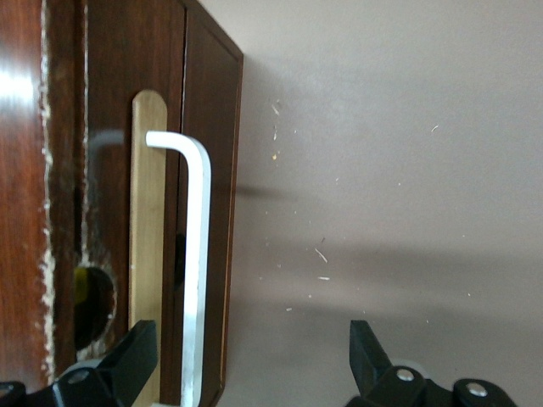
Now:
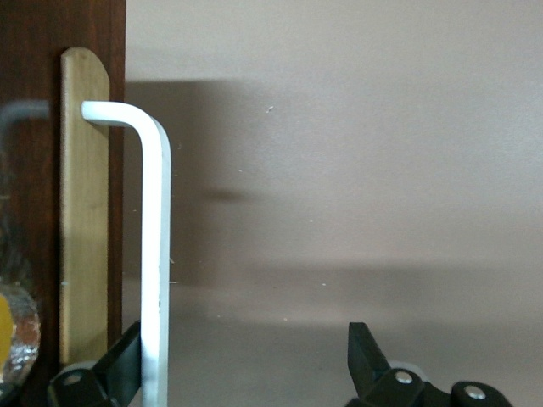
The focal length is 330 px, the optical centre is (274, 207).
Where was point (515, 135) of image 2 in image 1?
out of view
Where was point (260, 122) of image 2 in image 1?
[427, 139]
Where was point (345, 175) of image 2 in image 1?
[508, 196]
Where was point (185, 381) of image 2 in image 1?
[329, 364]
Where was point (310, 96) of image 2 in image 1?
[481, 117]
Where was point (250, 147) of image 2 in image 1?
[414, 163]
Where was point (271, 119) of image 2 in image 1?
[438, 137]
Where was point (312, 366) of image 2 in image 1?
[451, 367]
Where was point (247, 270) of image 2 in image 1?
[398, 274]
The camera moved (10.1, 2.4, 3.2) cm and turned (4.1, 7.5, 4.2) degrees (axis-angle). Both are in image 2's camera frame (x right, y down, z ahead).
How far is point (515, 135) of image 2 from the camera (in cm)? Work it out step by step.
Match in image 1: out of view, so can't triangulate
Estimated depth ≈ 25.2 cm
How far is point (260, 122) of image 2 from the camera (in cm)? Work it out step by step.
Match in image 1: (427, 139)
Lens distortion: small
Without the rotation = (427, 139) rotated by (-4.1, -7.5, -4.2) degrees = (372, 157)
Shift in x = 372 - 260 = 112 px
Pixels from centre = 372 - 274 = 98 px
Depth = (focal length · move right - pixels from centre · move ahead) / shift = (330 · 10.1 - 98 · 3.2) / 112 = (3333 - 313.6) / 112 = 3019.4 / 112 = 27.0 cm
